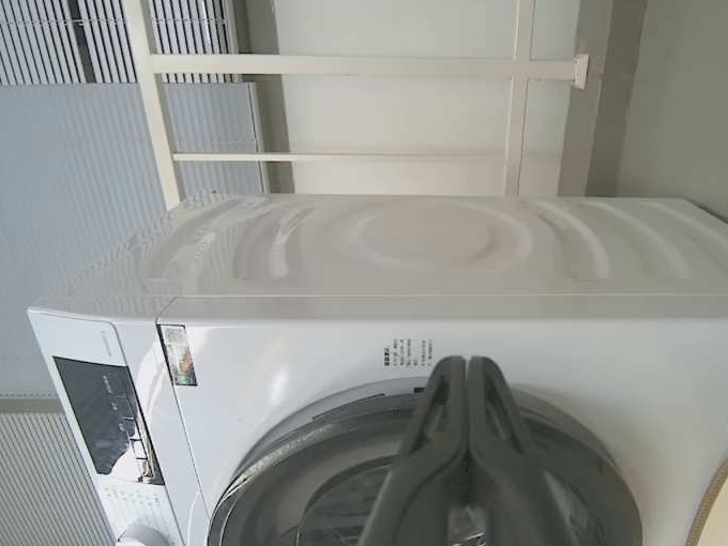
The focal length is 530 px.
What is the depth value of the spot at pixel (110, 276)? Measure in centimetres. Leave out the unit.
59
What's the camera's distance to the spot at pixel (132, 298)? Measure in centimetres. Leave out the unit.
54
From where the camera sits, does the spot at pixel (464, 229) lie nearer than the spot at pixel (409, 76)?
yes
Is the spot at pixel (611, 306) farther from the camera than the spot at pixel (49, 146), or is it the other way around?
spot at pixel (49, 146)
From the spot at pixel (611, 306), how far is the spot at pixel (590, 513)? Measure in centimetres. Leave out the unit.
21
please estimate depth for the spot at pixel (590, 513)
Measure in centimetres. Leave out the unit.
48
